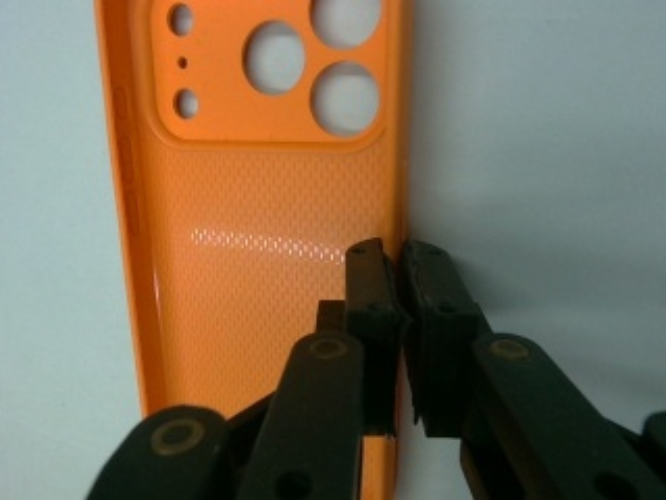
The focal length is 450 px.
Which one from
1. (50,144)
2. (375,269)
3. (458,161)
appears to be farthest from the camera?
(50,144)

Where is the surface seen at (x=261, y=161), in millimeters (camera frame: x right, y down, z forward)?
(-15, -19, 98)

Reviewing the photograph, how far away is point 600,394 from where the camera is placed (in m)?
0.102

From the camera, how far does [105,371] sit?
0.155 meters

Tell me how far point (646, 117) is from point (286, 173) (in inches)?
2.93

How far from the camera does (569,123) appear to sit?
93 millimetres

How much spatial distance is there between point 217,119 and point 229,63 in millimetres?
15

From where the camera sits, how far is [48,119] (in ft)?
0.463

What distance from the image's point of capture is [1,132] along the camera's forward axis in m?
0.149

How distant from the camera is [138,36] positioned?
4.58 inches

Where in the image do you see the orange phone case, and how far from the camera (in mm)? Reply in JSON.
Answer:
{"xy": [248, 240], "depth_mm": 103}

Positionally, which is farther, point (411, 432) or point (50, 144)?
point (50, 144)

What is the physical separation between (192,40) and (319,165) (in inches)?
2.07

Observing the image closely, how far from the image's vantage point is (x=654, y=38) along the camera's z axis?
0.278ft

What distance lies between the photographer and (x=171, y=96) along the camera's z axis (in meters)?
0.113

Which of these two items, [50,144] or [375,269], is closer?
[375,269]

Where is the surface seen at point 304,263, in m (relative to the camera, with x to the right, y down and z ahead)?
(-0.006, 0.003, 0.100)

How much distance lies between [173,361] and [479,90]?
0.352 ft
